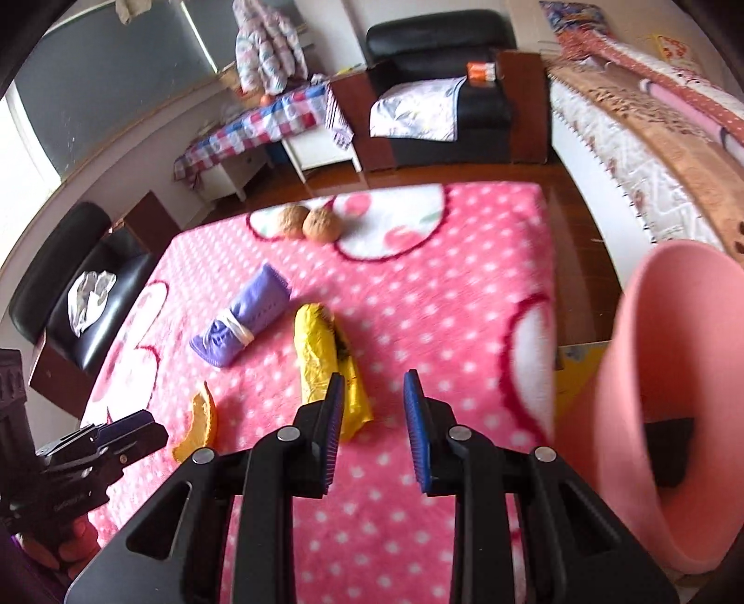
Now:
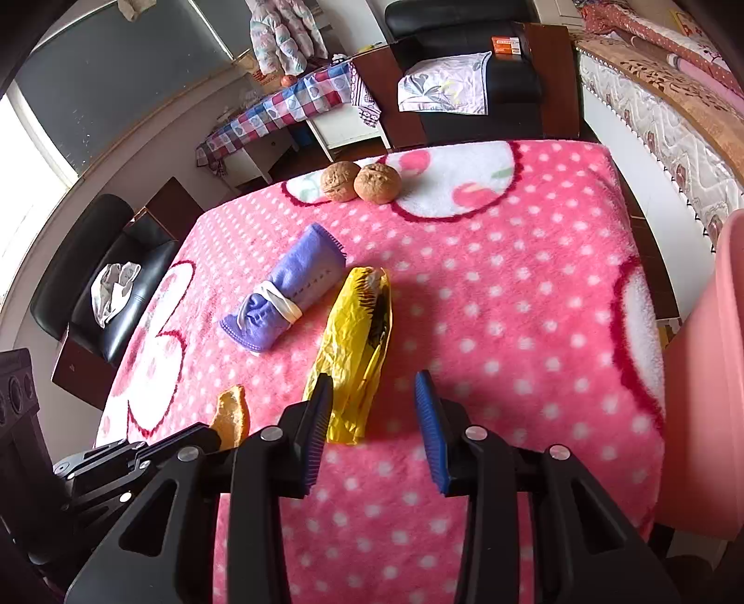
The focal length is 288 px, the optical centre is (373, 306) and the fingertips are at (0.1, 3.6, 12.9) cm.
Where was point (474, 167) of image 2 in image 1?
[407, 211]
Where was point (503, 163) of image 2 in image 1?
[433, 207]
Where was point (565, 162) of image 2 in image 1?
[491, 205]
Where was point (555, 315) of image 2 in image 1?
[452, 346]
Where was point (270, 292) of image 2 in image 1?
[228, 320]
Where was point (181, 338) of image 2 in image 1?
[156, 353]
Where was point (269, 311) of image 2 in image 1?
[228, 334]
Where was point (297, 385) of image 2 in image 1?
[248, 395]
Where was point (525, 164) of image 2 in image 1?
[453, 207]
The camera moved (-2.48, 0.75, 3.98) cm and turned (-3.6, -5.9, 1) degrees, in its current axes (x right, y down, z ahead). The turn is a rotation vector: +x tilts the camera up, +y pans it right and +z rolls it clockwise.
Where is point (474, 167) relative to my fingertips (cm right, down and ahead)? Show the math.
Same point in image 1: (407, 211)
Lens distortion: too large to triangulate
Estimated depth: about 19.3 cm
Right of the camera: about 7.8 cm
Down from the camera: about -10.8 cm
Offset = (right, down, depth) - fingertips = (7.8, -10.8, 19.3) - (0.1, 3.6, 12.9) = (7.7, -14.4, 6.4) cm
Between the fingers? no
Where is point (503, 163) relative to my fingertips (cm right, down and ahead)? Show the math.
Same point in image 1: (433, 207)
Lens distortion: too large to triangulate
Estimated depth: about 18.2 cm
Right of the camera: about 9.9 cm
Down from the camera: about -10.9 cm
Offset = (right, down, depth) - fingertips = (9.9, -10.9, 18.2) - (0.1, 3.6, 12.9) = (9.8, -14.5, 5.3) cm
Between the fingers? no
